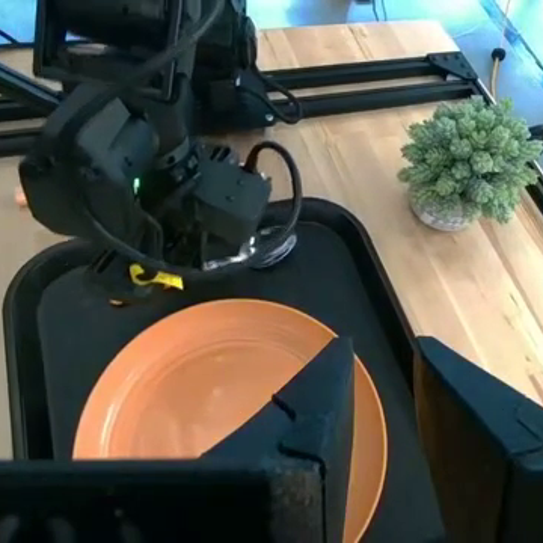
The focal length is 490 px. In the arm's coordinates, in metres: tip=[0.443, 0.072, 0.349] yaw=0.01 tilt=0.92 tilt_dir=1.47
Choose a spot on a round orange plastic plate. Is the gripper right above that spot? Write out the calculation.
Round orange plastic plate: at (193, 376)
Going straight down, the gripper lands at: (292, 516)
Gap right in the image ≈ -0.097 m
Gap up in the image ≈ 0.112 m
Image right, in the arm's axes = (cos(yaw), sin(yaw)) = (cos(0.01), sin(0.01)) = (1.000, 0.010)
Image up, in the arm's axes = (-sin(yaw), cos(yaw)) = (-0.010, 1.000)
Move = gap right · image right + gap up · image up = -0.097 · (1.000, 0.010) + 0.112 · (-0.010, 1.000) = (-0.098, 0.111) m
New position = tip + move = (0.443, 0.072) + (-0.098, 0.111) = (0.345, 0.183) m
Distance to move = √((-0.098)² + 0.111²) = 0.148 m
Lined up (within 0.02 m)? 0.148 ≥ 0.02, so no
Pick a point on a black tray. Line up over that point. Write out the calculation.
Black tray: at (67, 331)
Going straight down, the gripper lands at: (292, 516)
Gap right in the image ≈ -0.218 m
Gap up in the image ≈ 0.148 m
Image right, in the arm's axes = (cos(yaw), sin(yaw)) = (cos(0.01), sin(0.01)) = (1.000, 0.010)
Image up, in the arm's axes = (-sin(yaw), cos(yaw)) = (-0.010, 1.000)
Move = gap right · image right + gap up · image up = -0.218 · (1.000, 0.010) + 0.148 · (-0.010, 1.000) = (-0.219, 0.146) m
New position = tip + move = (0.443, 0.072) + (-0.219, 0.146) = (0.224, 0.218) m
Distance to move = √((-0.219)² + 0.146²) = 0.263 m
Already lined up (within 0.02 m)? 0.263 ≥ 0.02, so no
